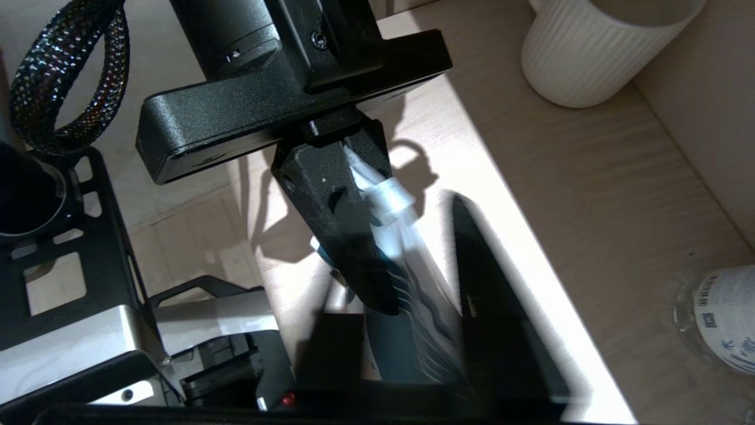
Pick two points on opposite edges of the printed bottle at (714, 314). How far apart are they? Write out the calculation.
Physical span ≈ 5.9 cm
Edges: (714, 271), (714, 361)
Span in pixels = 361 - 271 = 90 px
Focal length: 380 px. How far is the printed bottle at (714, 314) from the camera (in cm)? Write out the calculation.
Distance = focal length * physical span / span in pixels = 380 * 5.9 / 90 = 24.9 cm
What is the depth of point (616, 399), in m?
0.25
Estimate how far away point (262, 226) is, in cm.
30.4
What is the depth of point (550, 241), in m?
0.29
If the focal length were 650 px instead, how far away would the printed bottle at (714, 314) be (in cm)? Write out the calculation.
Distance = focal length * physical span / span in pixels = 650 * 5.9 / 90 = 42.6 cm
